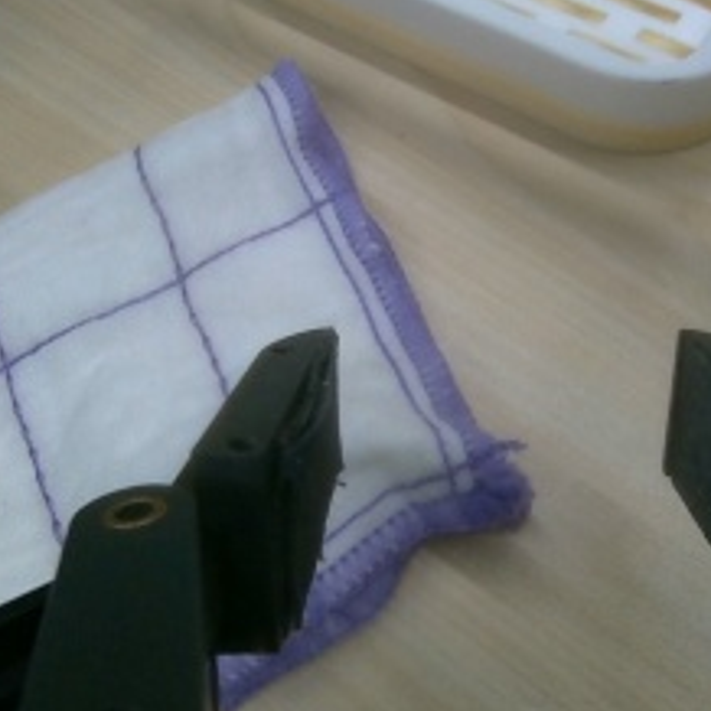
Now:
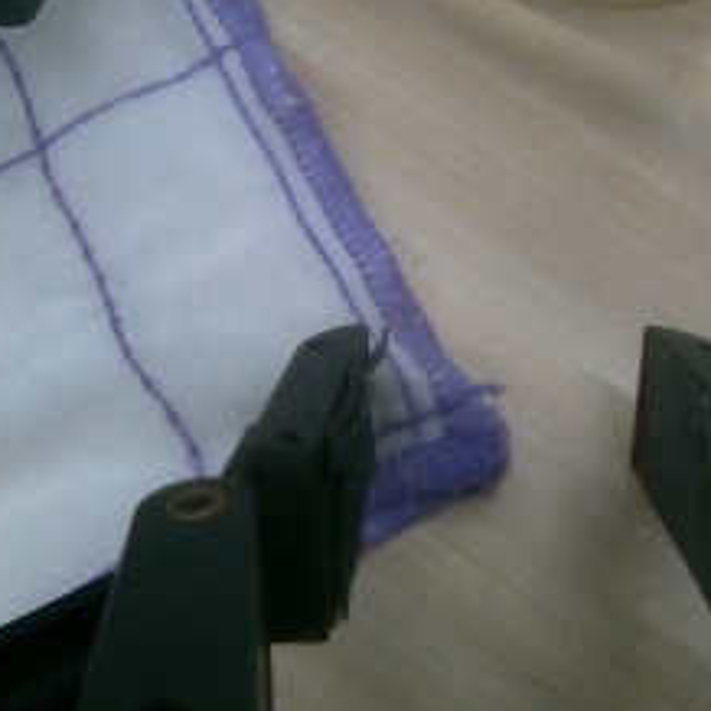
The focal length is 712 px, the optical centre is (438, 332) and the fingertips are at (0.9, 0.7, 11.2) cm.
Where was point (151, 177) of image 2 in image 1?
[265, 304]
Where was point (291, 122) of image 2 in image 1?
[374, 263]
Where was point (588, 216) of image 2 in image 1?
[610, 329]
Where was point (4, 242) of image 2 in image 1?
[154, 353]
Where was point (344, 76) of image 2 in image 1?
[413, 214]
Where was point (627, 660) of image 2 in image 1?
[641, 694]
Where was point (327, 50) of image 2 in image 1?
[400, 193]
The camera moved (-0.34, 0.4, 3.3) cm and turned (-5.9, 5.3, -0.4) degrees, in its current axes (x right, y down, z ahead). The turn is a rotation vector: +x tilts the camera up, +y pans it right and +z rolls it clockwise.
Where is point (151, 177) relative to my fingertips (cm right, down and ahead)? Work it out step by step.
Match in image 1: (265, 304)
Lens distortion: small
Without the rotation = (265, 304) rotated by (5.9, -5.3, 0.4) degrees = (192, 227)
Shift in y = 227 - 177 = 50 px
Pixels from centre = 227 - 332 = -105 px
Depth = (focal length * move down - pixels from centre * move ahead) / shift = (712 * 0.4 - (-105) * 3.3) / 50 = (284.8 - (-346.5)) / 50 = 631.3 / 50 = 12.6 cm
Right of the camera = (x - centre x) * depth / focal length = (151 - 438) * 12.6 / 712 = -5.1 cm
Down from the camera = (y - centre y) * depth / focal length = (177 - 332) * 12.6 / 712 = -2.7 cm
Offset = (right, down, depth) - fingertips = (-5.1, -2.7, 12.6) - (0.9, 0.7, 11.2) = (-6.0, -3.4, 1.4) cm
Between the fingers? no
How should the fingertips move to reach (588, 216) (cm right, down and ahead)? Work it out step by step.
Match in image 1: (610, 329)
Lens distortion: small
Without the rotation = (610, 329) rotated by (5.9, -5.3, 0.4) degrees = (543, 257)
Shift in x = 543 - 588 = -45 px
Pixels from centre = 543 - 438 = 105 px
Depth = (focal length * move right - pixels from centre * move ahead) / shift = (712 * (-0.34) - 105 * 3.3) / (-45) = (-242.08 - 346.5) / (-45) = -588.58 / (-45) = 13.1 cm
Right of the camera = (x - centre x) * depth / focal length = (588 - 438) * 13.1 / 712 = 2.8 cm
Down from the camera = (y - centre y) * depth / focal length = (216 - 332) * 13.1 / 712 = -2.1 cm
Offset = (right, down, depth) - fingertips = (2.8, -2.1, 13.1) - (0.9, 0.7, 11.2) = (1.9, -2.8, 1.9) cm
Between the fingers? no
